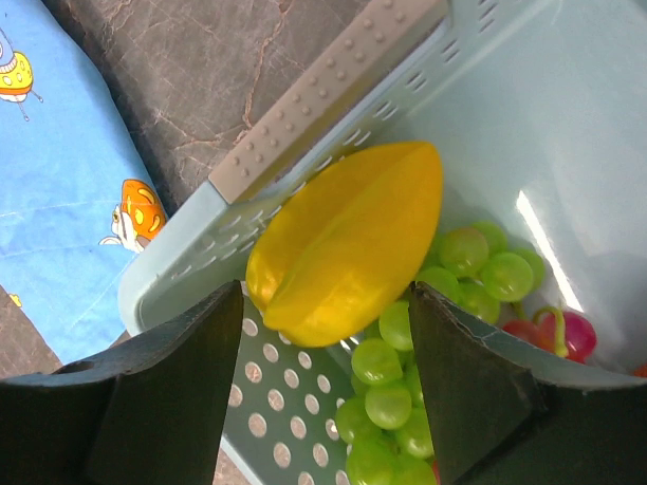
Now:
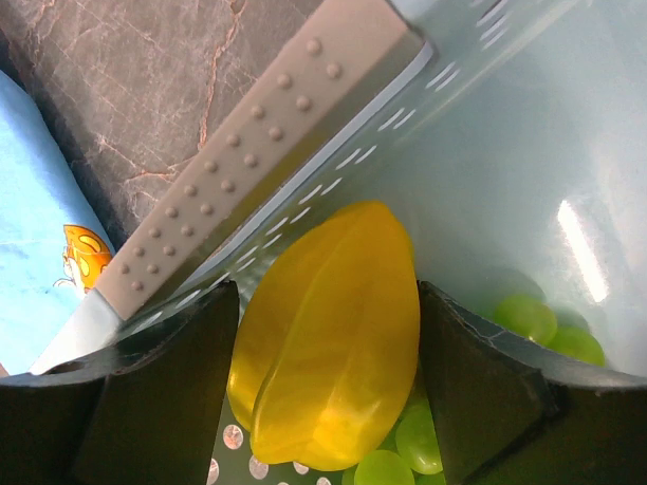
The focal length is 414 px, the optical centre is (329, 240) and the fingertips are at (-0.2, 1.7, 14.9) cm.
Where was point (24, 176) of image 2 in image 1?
[96, 137]
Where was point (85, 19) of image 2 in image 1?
[155, 15]
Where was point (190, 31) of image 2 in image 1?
[244, 25]
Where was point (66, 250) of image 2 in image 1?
[118, 208]
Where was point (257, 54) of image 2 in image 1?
[298, 43]
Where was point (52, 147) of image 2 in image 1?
[117, 116]
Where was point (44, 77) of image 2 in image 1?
[113, 61]
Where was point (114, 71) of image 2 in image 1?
[176, 56]
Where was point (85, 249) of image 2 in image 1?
[141, 201]
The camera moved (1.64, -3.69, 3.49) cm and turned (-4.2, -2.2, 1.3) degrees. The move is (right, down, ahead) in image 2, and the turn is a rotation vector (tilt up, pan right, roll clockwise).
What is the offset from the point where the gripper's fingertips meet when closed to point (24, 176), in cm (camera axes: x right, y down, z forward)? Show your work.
Same point in image 1: (96, 137)
Lens distortion: small
With the camera's turn undone = (96, 137) rotated by (4.2, 2.2, -1.3) degrees = (109, 112)
Shift in x = 109 - 24 = 85 px
Pixels from centre = 109 - 329 = -220 px
Depth = (focal length * move right - pixels from centre * move ahead) / shift = (414 * 1.64 - (-220) * 3.49) / 85 = (678.96 - (-767.8)) / 85 = 1446.76 / 85 = 17.0 cm
Right of the camera ~ -12.7 cm
Down from the camera ~ -2.6 cm
Offset = (right, down, depth) - fingertips = (-12.7, -2.6, 17.0) - (-0.2, 1.7, 14.9) = (-12.5, -4.3, 2.1) cm
Would the fingertips close on that exact spot? no
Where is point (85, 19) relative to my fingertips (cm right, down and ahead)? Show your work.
Same point in image 1: (155, 15)
Lens distortion: small
With the camera's turn undone = (155, 15) rotated by (4.2, 2.2, -1.3) degrees = (161, -18)
Shift in x = 161 - 85 = 76 px
Pixels from centre = 161 - 329 = -168 px
Depth = (focal length * move right - pixels from centre * move ahead) / shift = (414 * 1.64 - (-168) * 3.49) / 76 = (678.96 - (-586.32)) / 76 = 1265.28 / 76 = 16.6 cm
Right of the camera ~ -9.9 cm
Down from the camera ~ -9.0 cm
Offset = (right, down, depth) - fingertips = (-9.9, -9.0, 16.6) - (-0.2, 1.7, 14.9) = (-9.7, -10.7, 1.7) cm
Would the fingertips close on that exact spot? no
